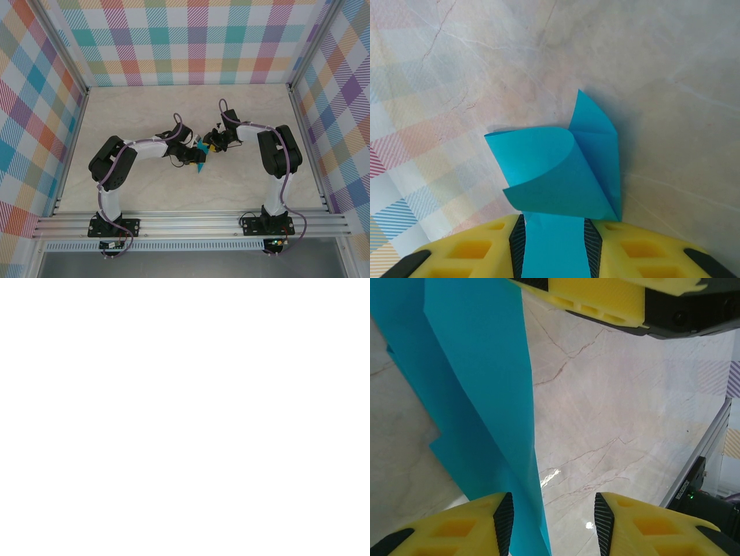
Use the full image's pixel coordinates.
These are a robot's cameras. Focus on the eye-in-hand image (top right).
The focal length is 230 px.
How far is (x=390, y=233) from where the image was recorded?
61.9 cm

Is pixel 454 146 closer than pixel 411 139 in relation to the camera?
Yes

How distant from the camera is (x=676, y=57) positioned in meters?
0.047

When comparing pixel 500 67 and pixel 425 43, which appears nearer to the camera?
pixel 500 67

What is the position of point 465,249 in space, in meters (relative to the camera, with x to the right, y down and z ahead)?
(-0.027, 0.034, 0.070)

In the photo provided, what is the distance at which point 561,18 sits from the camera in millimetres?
60

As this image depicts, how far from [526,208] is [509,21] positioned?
2.64 inches

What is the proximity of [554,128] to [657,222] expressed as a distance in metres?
0.044

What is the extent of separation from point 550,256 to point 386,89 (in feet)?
0.697

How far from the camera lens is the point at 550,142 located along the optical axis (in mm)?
84

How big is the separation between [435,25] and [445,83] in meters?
0.030

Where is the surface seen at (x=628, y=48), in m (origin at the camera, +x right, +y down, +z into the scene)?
(0.018, -0.021, 0.052)

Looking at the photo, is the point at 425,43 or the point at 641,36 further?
the point at 425,43

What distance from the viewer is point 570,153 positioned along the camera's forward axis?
7.5 cm

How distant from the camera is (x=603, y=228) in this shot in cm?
7.5

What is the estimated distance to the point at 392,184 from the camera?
0.622m

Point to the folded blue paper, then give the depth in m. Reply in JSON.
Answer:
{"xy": [566, 168], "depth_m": 0.076}

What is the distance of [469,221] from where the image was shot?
22.8 centimetres
